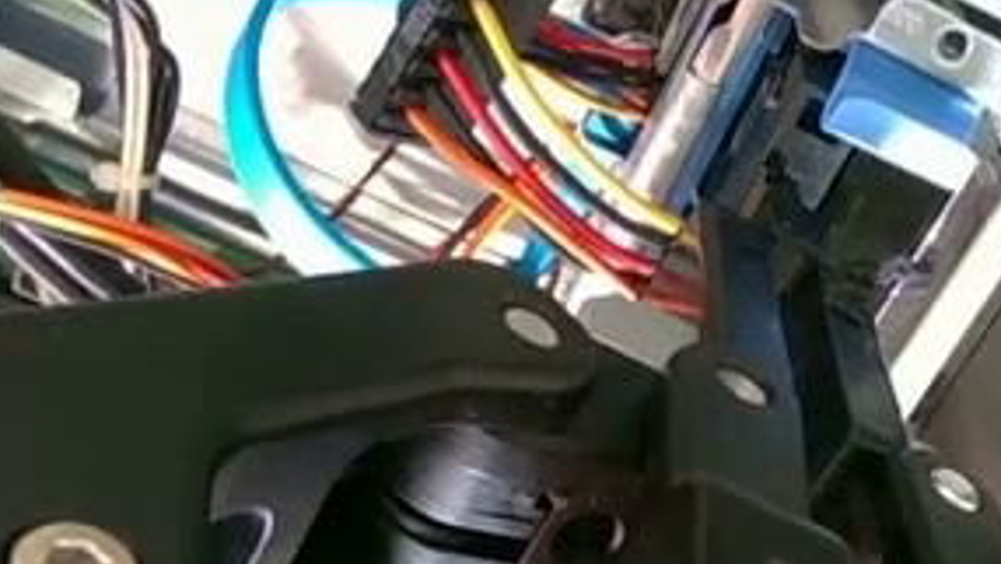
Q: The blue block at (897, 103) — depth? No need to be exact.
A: Around 6 inches.
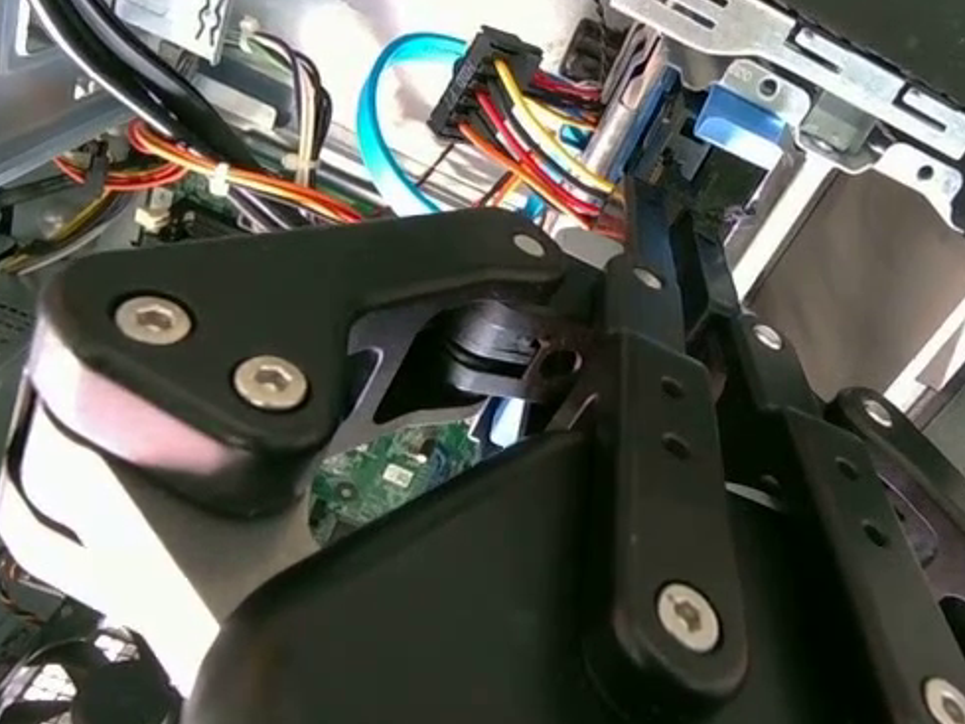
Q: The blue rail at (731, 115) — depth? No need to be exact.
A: Around 6 inches.
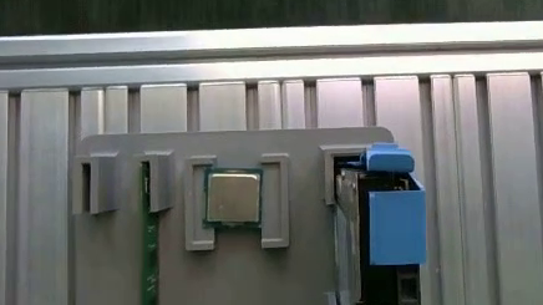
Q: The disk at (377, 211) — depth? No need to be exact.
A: Around 7 inches.
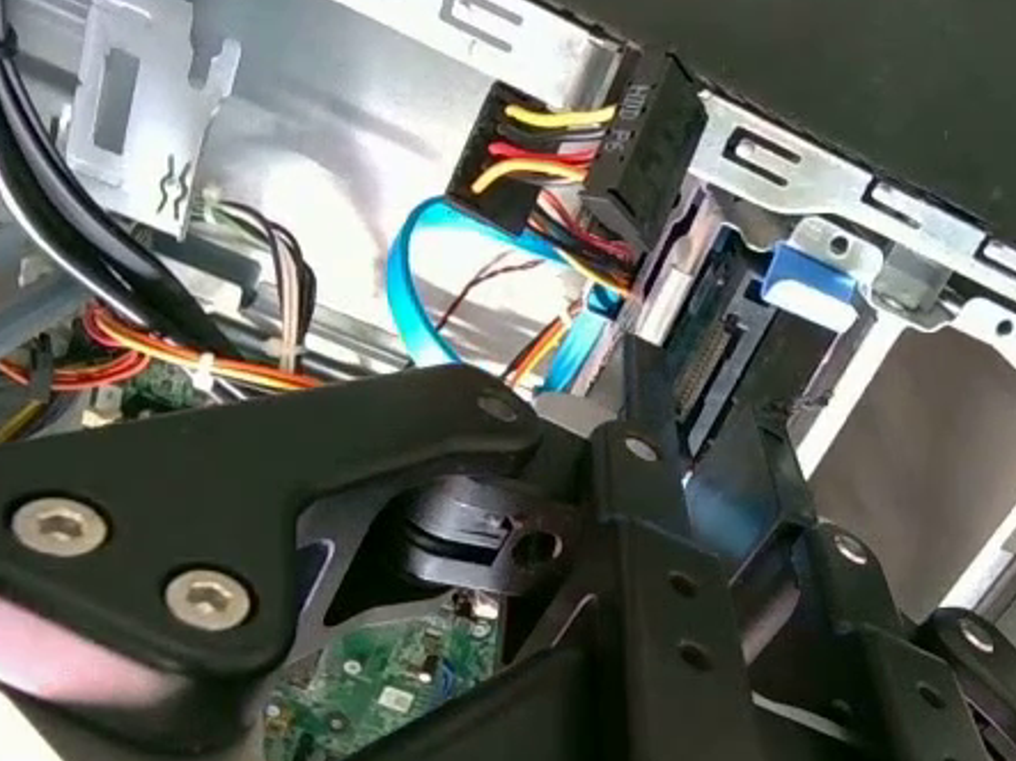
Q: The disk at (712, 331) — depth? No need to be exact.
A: Around 7 inches.
